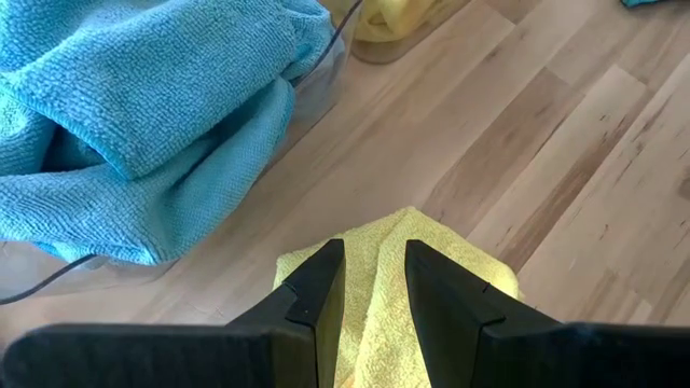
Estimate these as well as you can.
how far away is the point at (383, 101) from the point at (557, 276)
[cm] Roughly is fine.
roughly 19 cm
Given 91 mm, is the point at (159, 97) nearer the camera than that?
no
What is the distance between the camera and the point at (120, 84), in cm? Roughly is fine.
roughly 14 cm
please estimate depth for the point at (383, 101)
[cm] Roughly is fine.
roughly 29 cm
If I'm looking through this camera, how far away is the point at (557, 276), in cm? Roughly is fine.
roughly 25 cm
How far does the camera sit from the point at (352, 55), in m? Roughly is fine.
roughly 0.30 m
